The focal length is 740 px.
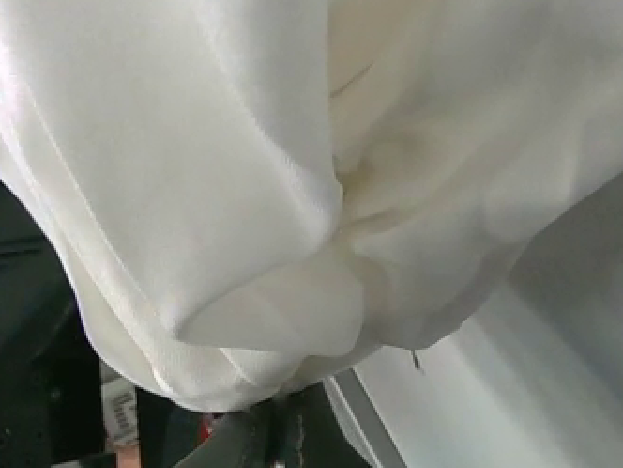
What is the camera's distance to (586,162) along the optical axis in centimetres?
8.5

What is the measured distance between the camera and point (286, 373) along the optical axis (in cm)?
11.0

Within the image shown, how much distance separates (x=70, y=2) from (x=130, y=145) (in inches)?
0.64

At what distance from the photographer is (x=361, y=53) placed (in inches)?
3.33

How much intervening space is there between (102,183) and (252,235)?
1.9 cm

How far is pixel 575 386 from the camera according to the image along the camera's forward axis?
13.3 cm

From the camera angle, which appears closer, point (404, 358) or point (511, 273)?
point (511, 273)

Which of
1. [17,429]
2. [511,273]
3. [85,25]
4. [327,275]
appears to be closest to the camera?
[85,25]

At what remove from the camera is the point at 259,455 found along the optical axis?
0.320 ft

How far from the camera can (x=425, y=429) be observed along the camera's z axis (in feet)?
0.753

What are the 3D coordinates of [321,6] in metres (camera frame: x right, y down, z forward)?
(0.001, -0.023, 0.076)

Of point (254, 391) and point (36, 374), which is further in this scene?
point (36, 374)

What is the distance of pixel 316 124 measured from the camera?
0.084 m

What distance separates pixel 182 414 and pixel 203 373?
167 millimetres

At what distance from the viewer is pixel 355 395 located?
0.298 m

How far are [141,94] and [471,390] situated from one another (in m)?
0.127

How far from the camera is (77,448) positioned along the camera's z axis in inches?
9.71

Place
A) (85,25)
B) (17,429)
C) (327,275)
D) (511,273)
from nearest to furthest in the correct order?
(85,25), (327,275), (511,273), (17,429)

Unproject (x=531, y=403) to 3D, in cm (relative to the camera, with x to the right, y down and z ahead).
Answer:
(4.6, 3.5, 15.3)

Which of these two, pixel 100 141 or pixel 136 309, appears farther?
pixel 136 309

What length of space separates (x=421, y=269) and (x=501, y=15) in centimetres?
3.5

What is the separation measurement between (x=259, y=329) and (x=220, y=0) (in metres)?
0.045

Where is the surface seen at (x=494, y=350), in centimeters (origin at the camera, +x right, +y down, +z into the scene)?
(4.0, 2.6, 16.1)
